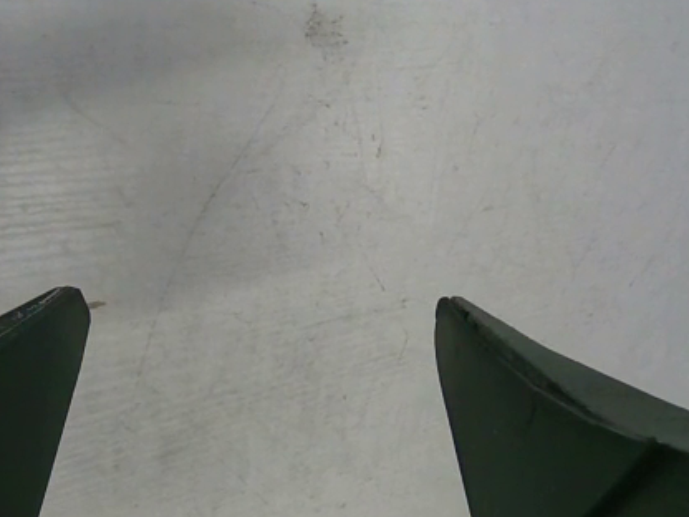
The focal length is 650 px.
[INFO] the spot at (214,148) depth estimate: 0.226 m
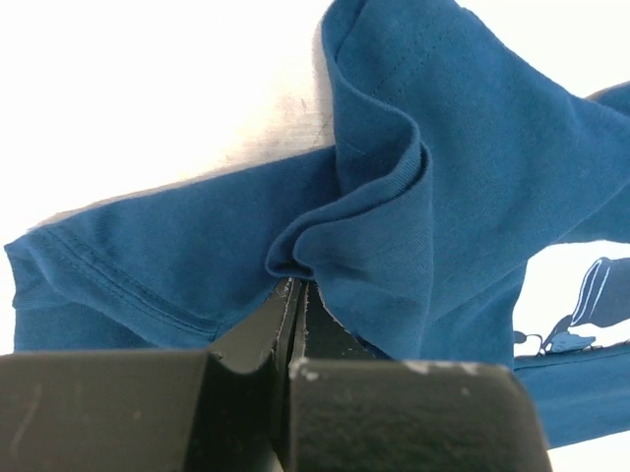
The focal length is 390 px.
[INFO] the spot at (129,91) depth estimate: 0.121 m
